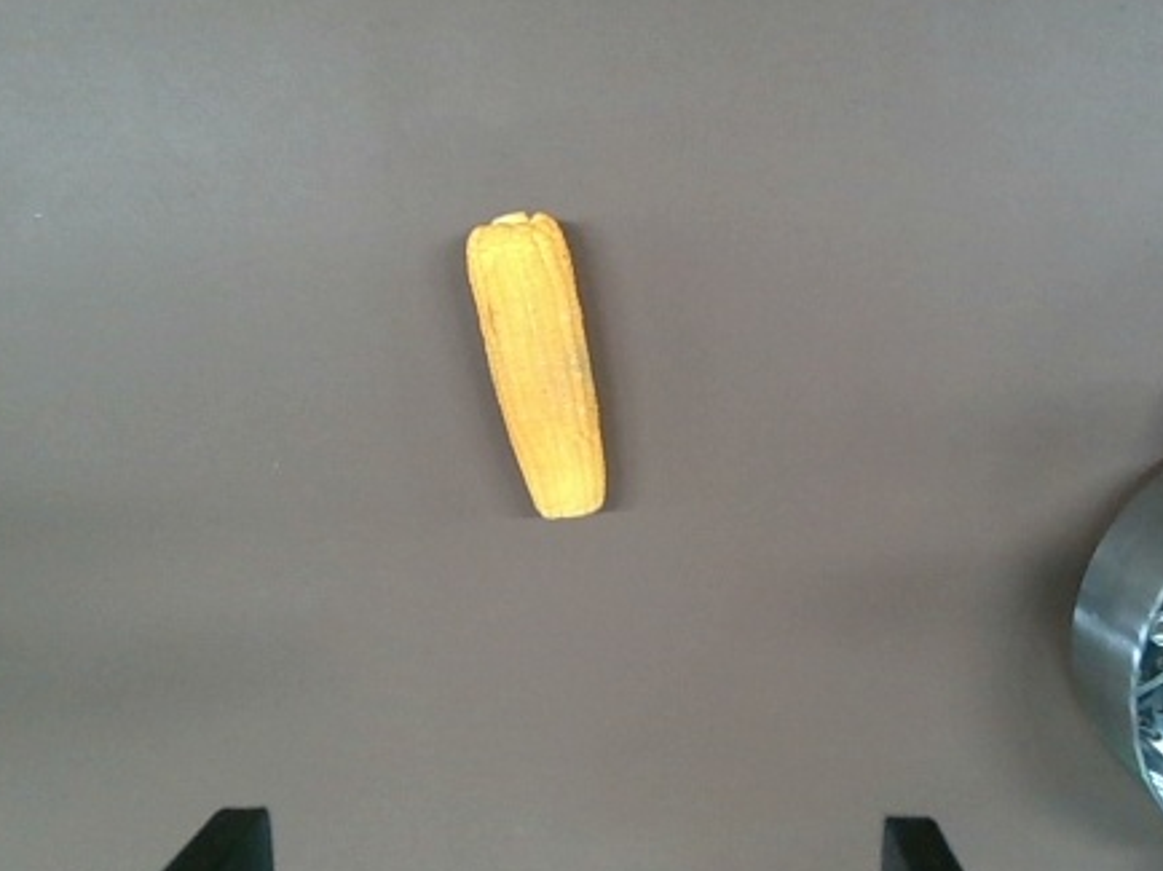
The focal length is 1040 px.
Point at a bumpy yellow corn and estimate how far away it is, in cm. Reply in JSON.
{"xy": [521, 255], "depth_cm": 49.7}
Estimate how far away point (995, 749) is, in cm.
60.4
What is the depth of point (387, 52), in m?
0.52
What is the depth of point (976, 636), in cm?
58.8
